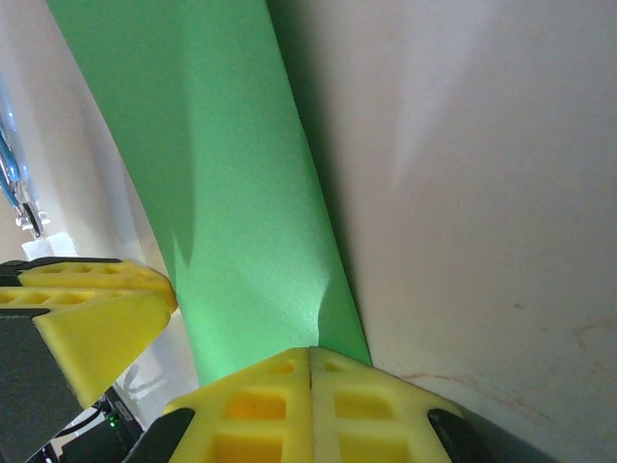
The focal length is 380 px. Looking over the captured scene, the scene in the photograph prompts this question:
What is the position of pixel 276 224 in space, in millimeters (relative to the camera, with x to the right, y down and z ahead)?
(-6, -2, 81)

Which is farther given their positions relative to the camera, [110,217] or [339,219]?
[110,217]

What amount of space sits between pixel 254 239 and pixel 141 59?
0.059m

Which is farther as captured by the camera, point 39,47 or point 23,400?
point 39,47

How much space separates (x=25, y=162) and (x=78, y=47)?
0.298 m

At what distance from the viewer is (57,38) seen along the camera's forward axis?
16.0cm

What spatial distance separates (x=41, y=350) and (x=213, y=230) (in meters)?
0.070

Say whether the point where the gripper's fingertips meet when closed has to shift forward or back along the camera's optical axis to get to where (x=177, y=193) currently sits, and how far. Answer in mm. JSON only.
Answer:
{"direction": "forward", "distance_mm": 20}

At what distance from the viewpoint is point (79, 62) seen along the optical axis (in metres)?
0.137

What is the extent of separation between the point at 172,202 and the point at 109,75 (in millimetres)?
45

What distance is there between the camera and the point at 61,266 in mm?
166

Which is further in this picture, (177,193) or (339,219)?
(177,193)

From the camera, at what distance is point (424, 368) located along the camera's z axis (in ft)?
0.221

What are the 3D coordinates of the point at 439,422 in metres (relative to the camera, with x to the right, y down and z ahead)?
(0.021, 0.030, 0.060)

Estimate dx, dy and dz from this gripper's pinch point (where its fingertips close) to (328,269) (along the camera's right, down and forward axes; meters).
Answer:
(0.003, -0.026, -0.020)

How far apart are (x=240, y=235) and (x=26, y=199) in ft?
1.588

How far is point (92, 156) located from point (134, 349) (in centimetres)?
9.9

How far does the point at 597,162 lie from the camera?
3.9 centimetres

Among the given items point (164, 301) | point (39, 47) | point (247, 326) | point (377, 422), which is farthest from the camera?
point (39, 47)

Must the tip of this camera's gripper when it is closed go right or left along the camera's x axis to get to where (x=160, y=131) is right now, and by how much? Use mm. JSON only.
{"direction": "left", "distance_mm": 43}

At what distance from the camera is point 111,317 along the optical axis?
13.0 cm

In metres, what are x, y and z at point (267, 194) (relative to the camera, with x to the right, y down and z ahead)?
(-0.008, -0.008, 0.079)

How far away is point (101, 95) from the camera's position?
0.132 meters

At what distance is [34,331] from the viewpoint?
11.6 centimetres

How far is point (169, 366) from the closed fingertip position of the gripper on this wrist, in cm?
14.6

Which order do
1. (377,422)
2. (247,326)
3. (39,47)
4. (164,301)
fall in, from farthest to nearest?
(39,47)
(164,301)
(247,326)
(377,422)

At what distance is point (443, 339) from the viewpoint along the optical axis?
6.2 centimetres
